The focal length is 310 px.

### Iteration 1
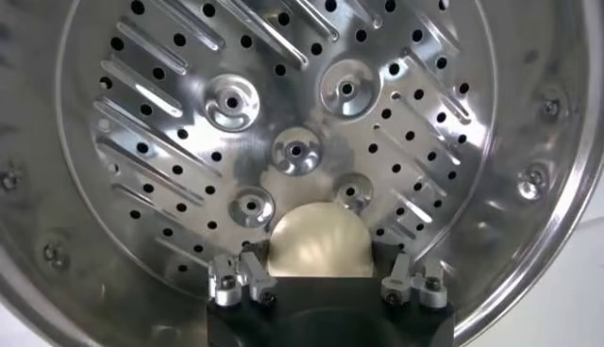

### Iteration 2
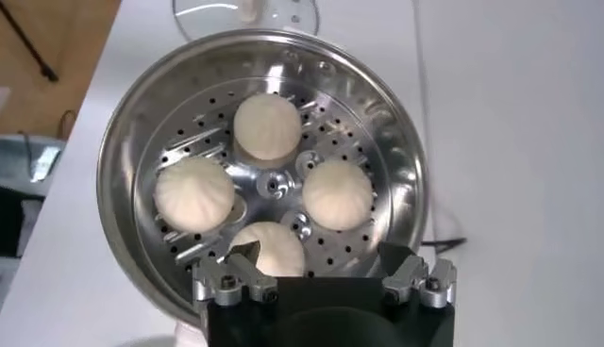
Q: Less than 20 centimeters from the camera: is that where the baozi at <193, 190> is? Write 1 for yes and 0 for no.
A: 0
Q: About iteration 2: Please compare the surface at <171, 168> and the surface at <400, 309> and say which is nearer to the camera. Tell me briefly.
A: The surface at <400, 309> is closer to the camera.
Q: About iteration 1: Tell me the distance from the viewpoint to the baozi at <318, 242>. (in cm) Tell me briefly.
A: 21.8 centimeters.
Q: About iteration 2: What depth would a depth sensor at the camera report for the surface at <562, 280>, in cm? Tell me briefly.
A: 52.7 centimeters.
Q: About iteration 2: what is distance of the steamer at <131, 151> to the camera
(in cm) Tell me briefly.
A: It's about 29.9 centimeters away.
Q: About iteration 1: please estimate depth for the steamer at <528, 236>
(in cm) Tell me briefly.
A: 18.3 centimeters.
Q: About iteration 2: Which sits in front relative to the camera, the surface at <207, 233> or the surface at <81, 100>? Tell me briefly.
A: That's the surface at <207, 233>.
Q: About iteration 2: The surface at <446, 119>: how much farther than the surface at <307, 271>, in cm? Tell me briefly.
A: By about 27.8 centimeters.
